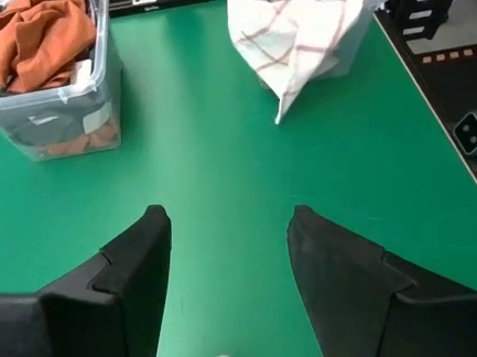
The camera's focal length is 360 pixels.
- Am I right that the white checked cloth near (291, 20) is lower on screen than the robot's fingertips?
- No.
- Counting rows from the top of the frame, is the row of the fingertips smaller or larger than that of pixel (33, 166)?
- The row number is larger for the fingertips.
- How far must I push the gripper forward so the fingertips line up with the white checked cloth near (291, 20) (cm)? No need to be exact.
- Approximately 39 centimeters.
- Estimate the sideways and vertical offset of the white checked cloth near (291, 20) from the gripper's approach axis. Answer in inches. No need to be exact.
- Shift 4 inches to the right and 3 inches up.
